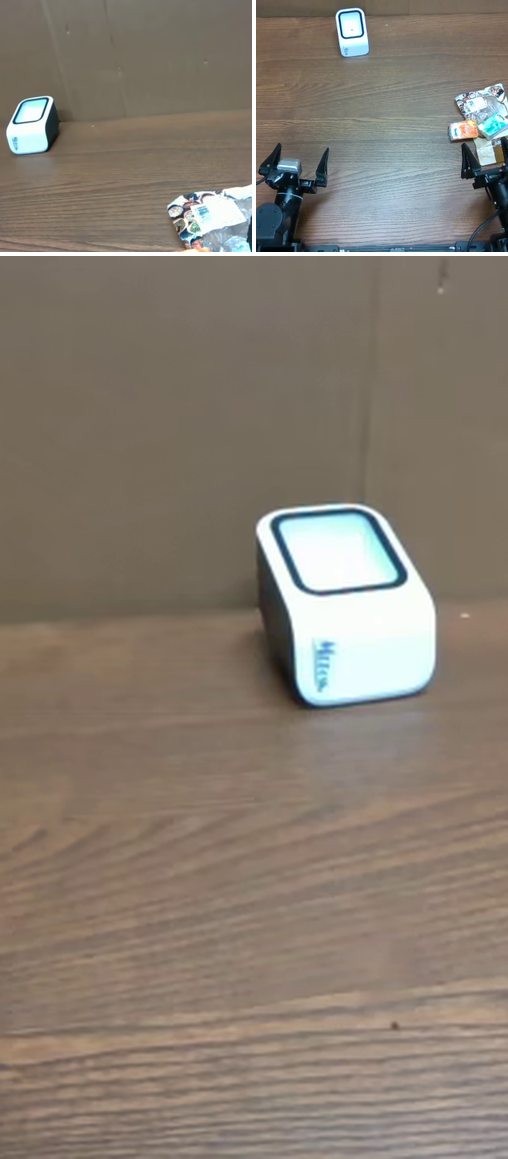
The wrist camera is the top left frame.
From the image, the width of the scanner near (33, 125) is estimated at 11.6 centimetres.
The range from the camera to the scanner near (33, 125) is 55.6 centimetres.
